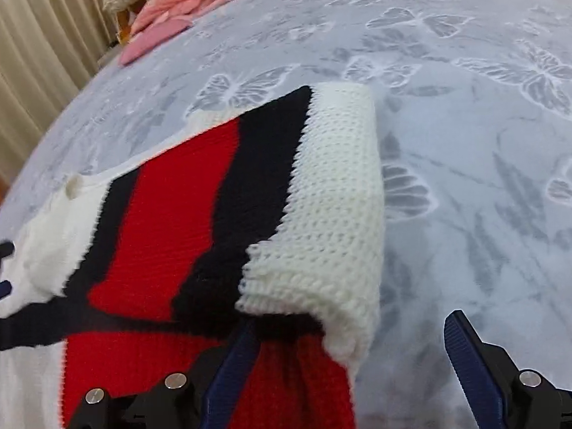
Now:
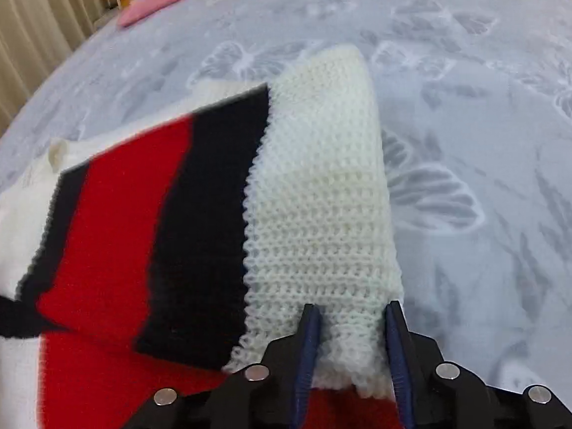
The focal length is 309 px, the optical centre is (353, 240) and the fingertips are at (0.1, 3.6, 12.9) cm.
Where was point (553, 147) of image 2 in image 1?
[516, 130]
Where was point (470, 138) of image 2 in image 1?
[428, 133]
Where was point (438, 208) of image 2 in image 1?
[393, 200]
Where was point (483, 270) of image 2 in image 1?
[435, 250]
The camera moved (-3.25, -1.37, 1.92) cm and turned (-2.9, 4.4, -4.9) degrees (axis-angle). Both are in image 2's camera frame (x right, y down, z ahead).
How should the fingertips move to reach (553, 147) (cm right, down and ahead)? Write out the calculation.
In image 1: (516, 130)
Lens distortion: too large to triangulate
Estimated depth ≈ 18.0 cm
Right of the camera ≈ 14.4 cm
Down from the camera ≈ -6.7 cm
From the fingertips = (right, down, depth) - fingertips = (14.4, -6.7, 18.0) - (0.1, 3.6, 12.9) = (14.3, -10.3, 5.1) cm
Is that point where the fingertips would close? no
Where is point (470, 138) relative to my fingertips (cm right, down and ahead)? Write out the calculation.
In image 1: (428, 133)
Lens distortion: too large to triangulate
Estimated depth ≈ 18.3 cm
Right of the camera ≈ 7.6 cm
Down from the camera ≈ -6.7 cm
From the fingertips = (right, down, depth) - fingertips = (7.6, -6.7, 18.3) - (0.1, 3.6, 12.9) = (7.5, -10.3, 5.4) cm
Is that point where the fingertips would close? no
